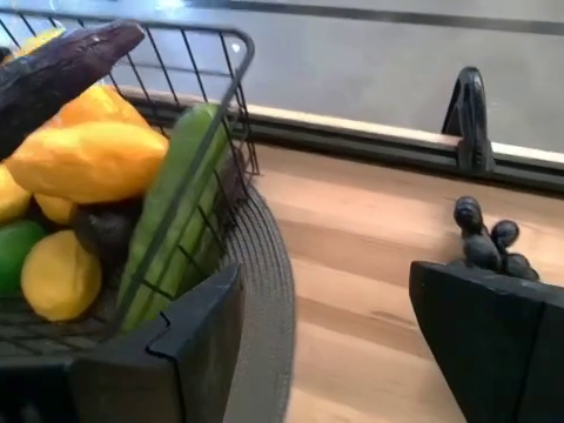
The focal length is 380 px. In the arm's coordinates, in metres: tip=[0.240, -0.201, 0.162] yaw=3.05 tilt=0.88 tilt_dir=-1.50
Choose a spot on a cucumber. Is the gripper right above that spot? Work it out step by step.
Cucumber: at (175, 201)
Spot straight below the gripper: (358, 363)
Gap right in the picture ≈ -0.080 m
Gap up in the picture ≈ 0.060 m
Picture right, in the arm's axes = (cos(yaw), sin(yaw)) = (cos(3.05), sin(3.05)) = (-0.996, 0.091)
Picture up, in the arm's axes = (-sin(yaw), cos(yaw)) = (-0.091, -0.996)
Move = gap right * picture right + gap up * picture up = -0.080 * (-0.996, 0.091) + 0.060 * (-0.091, -0.996) = (0.074, -0.067) m
New position = tip + move = (0.240, -0.201) + (0.074, -0.067) = (0.314, -0.268) m
Distance to move = sqrt(0.074^2 + (-0.067)^2) = 0.100 m
Lined up (within 0.02 m)? 0.100 >= 0.02, so no
